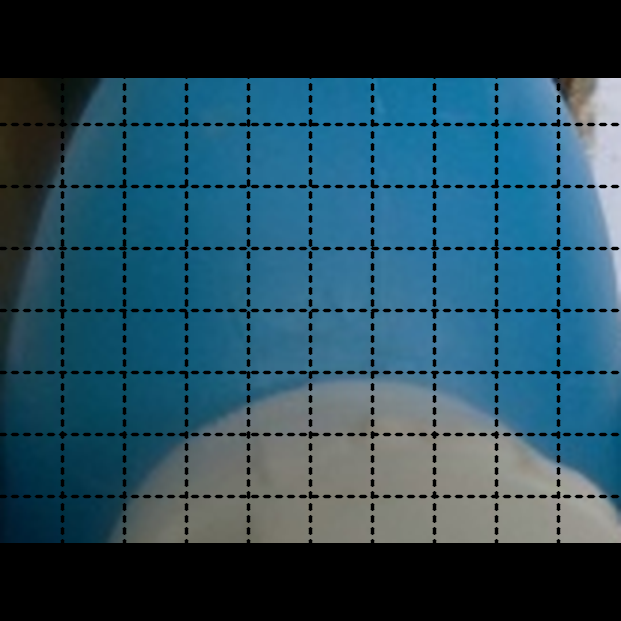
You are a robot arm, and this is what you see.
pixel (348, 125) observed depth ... 3.1 in
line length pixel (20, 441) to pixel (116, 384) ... 0.5 in
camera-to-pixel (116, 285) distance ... 2.9 in
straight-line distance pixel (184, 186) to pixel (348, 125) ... 0.6 in
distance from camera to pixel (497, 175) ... 3.2 in
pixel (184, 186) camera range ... 3.0 in
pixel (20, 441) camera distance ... 3.0 in
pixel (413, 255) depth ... 3.0 in
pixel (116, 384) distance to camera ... 2.8 in
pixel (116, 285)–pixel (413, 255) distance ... 1.1 in
